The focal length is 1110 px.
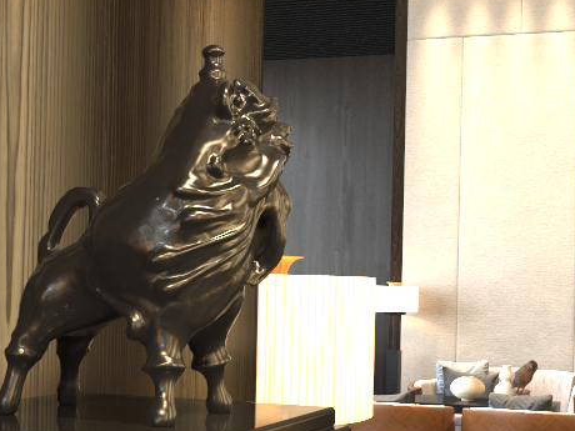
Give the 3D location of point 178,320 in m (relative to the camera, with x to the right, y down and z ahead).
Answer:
(-0.07, 0.06, 0.67)

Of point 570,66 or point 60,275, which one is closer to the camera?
point 60,275

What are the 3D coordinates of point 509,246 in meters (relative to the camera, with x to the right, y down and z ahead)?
(1.80, 0.25, 8.91)

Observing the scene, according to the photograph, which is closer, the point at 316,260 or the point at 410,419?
the point at 410,419

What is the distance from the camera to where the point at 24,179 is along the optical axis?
0.92 meters

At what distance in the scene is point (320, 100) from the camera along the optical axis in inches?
506

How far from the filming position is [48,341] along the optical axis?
71 cm

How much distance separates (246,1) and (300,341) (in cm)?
46

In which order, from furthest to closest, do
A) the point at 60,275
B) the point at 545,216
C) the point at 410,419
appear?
the point at 545,216 → the point at 410,419 → the point at 60,275

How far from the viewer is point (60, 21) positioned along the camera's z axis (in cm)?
97

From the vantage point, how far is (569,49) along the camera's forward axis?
8841 millimetres

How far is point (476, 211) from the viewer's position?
9.03m

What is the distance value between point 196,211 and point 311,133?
1224cm

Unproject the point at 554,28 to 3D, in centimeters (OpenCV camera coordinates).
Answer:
(214, -150, 890)

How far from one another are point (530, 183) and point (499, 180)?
0.26 m

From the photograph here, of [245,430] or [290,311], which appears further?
[290,311]

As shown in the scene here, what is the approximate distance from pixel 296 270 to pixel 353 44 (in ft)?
8.70

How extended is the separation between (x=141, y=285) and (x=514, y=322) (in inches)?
332

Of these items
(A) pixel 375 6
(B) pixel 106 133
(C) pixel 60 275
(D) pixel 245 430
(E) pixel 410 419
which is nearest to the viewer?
(D) pixel 245 430

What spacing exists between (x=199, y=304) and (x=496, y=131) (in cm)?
856

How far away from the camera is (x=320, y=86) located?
506 inches

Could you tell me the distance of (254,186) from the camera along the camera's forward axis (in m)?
0.69

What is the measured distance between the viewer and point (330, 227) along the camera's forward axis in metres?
12.7
